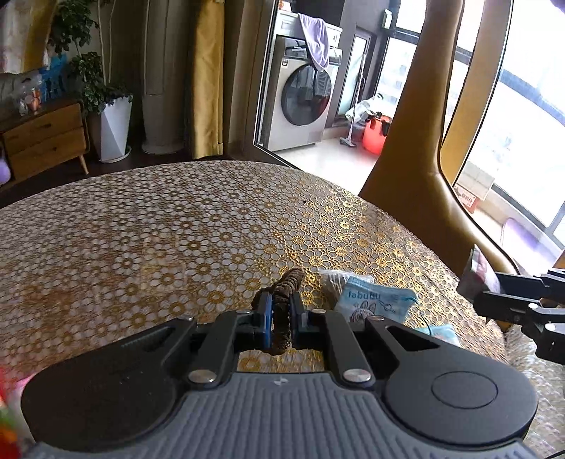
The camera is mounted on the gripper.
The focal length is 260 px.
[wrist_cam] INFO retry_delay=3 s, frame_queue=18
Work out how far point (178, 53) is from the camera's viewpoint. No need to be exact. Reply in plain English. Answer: The depth at point (178, 53) is 1.12 m.
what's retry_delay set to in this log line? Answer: 3 s
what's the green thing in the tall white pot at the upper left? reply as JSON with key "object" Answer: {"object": "plant"}
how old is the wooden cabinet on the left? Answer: Can't tell its age from the photo.
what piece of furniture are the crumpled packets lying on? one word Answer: Table
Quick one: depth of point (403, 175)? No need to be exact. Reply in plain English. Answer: The range from the camera to point (403, 175) is 0.67 m.
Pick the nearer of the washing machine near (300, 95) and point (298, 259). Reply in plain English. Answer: Between point (298, 259) and the washing machine near (300, 95), the nearer to the camera turns out to be point (298, 259).
